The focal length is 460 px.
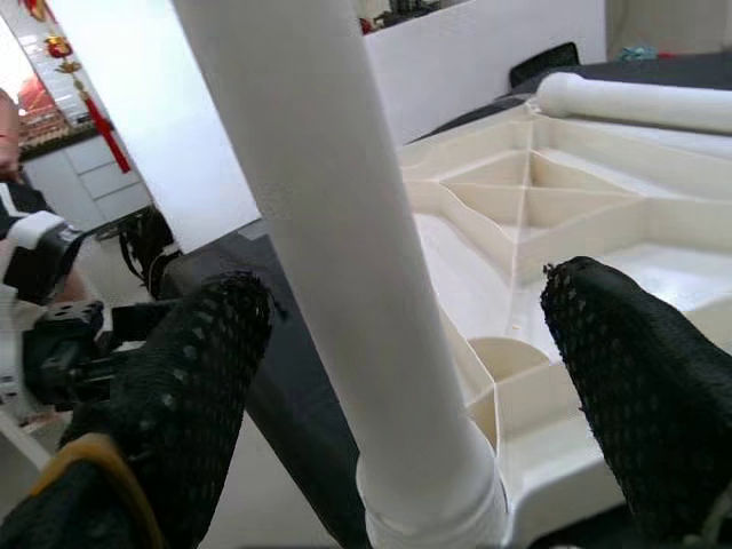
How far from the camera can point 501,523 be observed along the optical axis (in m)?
0.168

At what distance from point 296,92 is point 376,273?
0.160 feet

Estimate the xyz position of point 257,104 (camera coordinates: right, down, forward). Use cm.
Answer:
(-2.4, -3.7, 10.4)

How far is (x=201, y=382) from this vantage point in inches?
2.68

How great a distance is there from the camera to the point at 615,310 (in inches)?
2.93

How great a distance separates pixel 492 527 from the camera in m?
0.165

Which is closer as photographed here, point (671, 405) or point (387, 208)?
point (671, 405)

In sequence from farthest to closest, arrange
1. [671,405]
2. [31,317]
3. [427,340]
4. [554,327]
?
[31,317] → [427,340] → [554,327] → [671,405]

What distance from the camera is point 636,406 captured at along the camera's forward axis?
0.226ft

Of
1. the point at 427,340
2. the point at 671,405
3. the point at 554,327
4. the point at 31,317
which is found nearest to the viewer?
the point at 671,405

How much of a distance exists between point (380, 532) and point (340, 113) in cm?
14.9

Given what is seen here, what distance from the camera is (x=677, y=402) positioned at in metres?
0.060

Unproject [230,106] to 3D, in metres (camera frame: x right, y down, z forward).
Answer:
(-0.031, -0.038, 0.107)

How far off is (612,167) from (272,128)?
1.384 ft

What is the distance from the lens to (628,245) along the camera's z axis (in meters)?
0.320

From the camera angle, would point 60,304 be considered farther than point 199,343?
Yes

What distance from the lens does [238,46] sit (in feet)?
0.322

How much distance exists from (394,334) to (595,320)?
6.1cm

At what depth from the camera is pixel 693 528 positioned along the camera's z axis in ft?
0.198

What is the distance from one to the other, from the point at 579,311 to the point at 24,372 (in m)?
0.309

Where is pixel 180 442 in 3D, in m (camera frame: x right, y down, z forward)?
(-0.025, 0.023, 0.061)

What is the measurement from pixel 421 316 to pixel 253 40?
0.270ft
